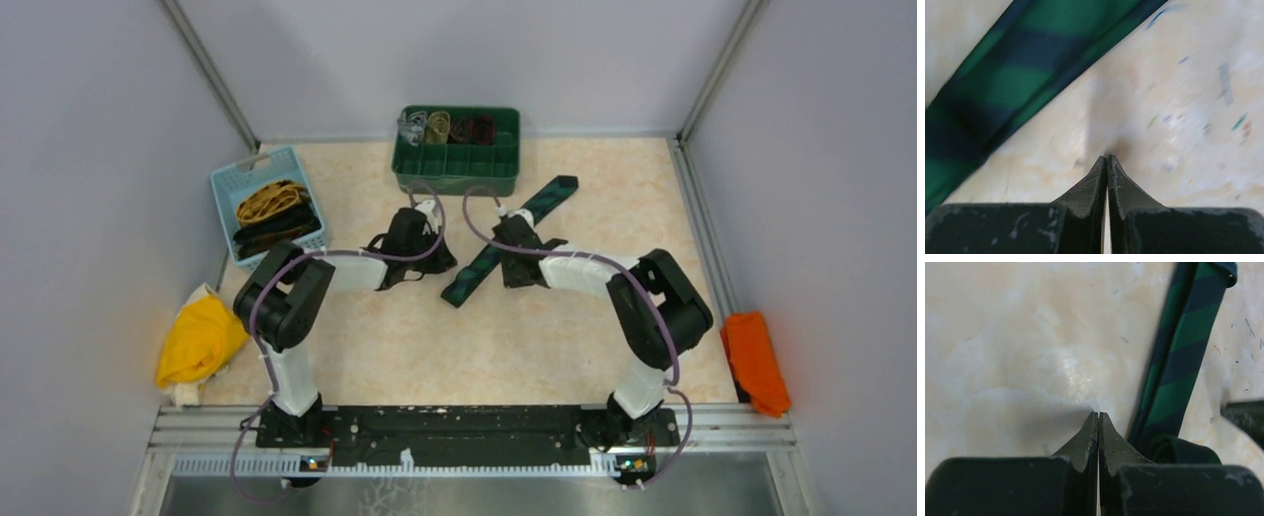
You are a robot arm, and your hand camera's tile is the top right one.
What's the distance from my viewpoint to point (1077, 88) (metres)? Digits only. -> 0.139
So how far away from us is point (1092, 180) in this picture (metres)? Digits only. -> 0.099
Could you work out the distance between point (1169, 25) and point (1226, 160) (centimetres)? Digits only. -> 9.2
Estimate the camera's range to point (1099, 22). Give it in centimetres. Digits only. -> 12.1
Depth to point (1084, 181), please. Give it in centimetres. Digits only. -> 9.9
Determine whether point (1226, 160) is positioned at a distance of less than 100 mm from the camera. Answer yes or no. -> No
